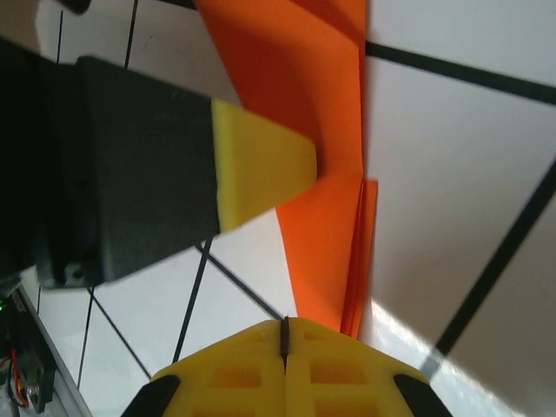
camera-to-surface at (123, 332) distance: 223 millimeters
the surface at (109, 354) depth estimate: 241 millimeters
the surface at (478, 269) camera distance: 90 millimeters
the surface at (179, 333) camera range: 182 millimeters
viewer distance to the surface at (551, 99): 77 millimeters
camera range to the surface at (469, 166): 89 millimeters
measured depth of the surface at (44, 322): 328 millimeters
